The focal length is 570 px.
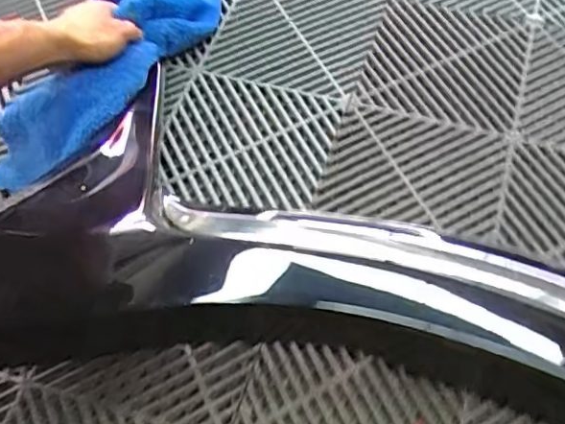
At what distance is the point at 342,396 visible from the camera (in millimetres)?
528

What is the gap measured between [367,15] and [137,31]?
0.969ft

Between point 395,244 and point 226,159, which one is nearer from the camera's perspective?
point 395,244

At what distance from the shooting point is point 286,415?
524 millimetres

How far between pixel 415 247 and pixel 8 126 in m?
0.484

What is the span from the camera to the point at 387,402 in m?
0.519

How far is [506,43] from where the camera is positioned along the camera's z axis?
76.7 centimetres

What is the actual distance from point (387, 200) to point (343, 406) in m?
0.224

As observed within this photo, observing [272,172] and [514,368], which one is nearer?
[514,368]

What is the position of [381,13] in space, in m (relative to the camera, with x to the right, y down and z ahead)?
(0.138, -0.270, 0.773)

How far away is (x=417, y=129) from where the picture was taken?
2.184ft

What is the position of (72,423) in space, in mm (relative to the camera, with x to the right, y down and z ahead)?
(-186, 193, 557)

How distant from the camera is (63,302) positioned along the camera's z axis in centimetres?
51.0

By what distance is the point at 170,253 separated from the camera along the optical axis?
497 millimetres

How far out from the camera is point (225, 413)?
0.532m

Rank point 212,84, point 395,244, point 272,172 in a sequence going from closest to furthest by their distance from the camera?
point 395,244, point 272,172, point 212,84

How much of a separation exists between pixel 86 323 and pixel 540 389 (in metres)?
0.391

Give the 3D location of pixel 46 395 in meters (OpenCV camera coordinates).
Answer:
(-0.213, 0.170, 0.569)

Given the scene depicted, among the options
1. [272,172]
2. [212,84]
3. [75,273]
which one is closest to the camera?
[75,273]

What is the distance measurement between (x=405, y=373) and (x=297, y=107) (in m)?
0.347

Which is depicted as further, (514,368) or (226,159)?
(226,159)

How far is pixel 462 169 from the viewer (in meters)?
0.627

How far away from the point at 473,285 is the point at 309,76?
1.385 feet
